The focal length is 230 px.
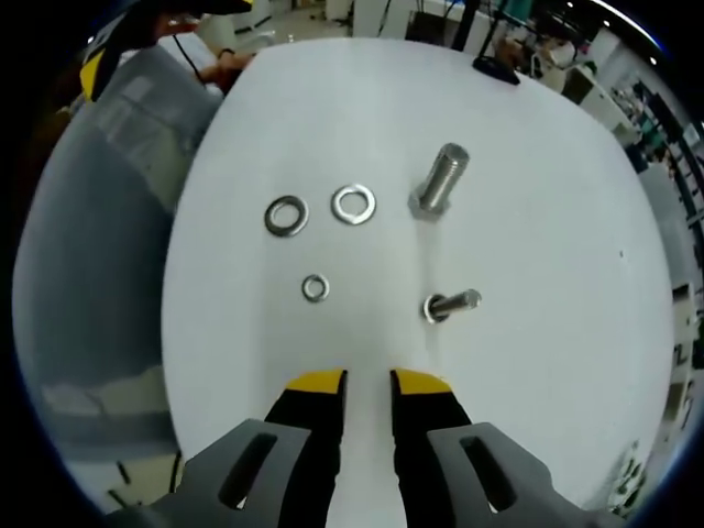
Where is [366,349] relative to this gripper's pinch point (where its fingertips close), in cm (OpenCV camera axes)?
(0.1, -0.8, 2.3)

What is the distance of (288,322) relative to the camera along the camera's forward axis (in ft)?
0.499

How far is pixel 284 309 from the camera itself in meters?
0.154

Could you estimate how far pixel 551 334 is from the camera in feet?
0.497

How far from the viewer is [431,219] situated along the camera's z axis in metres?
0.176

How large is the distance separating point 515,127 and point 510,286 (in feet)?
0.782

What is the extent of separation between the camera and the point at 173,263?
16.1 centimetres

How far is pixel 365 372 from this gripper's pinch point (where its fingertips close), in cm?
2.0

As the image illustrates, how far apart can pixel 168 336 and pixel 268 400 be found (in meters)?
0.106

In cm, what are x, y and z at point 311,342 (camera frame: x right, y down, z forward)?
(-3.2, 4.9, 14.9)

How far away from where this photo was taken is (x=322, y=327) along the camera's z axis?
152mm

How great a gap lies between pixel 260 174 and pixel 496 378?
263 millimetres

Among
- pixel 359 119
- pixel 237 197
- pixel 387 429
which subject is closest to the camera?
pixel 387 429

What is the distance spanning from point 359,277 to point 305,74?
0.304 metres

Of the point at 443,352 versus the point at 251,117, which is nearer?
the point at 443,352

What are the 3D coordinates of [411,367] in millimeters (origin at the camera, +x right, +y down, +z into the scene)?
(36, 67, 146)

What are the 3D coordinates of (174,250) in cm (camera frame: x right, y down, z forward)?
(-17.0, -1.7, 16.5)

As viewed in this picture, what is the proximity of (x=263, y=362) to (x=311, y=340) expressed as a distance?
0.129 ft

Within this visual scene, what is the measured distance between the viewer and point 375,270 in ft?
0.537

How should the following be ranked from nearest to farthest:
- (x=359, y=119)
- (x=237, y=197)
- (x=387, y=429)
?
(x=387, y=429)
(x=237, y=197)
(x=359, y=119)

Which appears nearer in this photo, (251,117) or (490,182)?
(490,182)

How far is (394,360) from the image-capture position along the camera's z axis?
147 millimetres

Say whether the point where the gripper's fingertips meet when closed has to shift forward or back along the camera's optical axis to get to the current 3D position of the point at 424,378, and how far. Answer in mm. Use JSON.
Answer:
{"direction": "back", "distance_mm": 36}

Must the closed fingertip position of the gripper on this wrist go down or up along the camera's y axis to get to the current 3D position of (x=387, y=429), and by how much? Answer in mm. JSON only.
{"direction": "down", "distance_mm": 49}

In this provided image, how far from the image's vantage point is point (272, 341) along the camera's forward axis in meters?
0.148

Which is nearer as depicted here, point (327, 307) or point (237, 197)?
point (327, 307)

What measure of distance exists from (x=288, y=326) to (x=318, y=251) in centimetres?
5.7
